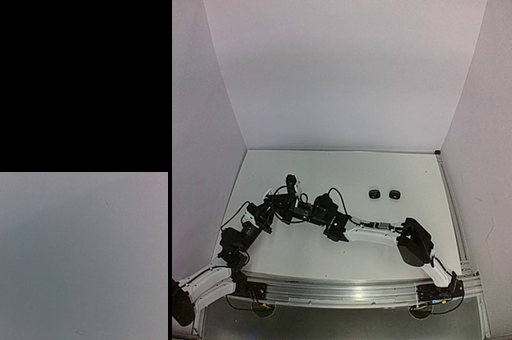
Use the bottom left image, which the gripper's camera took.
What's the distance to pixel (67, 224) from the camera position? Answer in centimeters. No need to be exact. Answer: 42 centimeters.
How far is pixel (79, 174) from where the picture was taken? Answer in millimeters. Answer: 420 millimeters.
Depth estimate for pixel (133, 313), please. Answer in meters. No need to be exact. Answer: 0.44 meters.
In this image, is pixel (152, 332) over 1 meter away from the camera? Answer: No.
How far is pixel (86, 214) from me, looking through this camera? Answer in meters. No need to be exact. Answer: 0.42 meters.
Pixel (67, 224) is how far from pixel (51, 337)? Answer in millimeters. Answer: 227 millimeters.
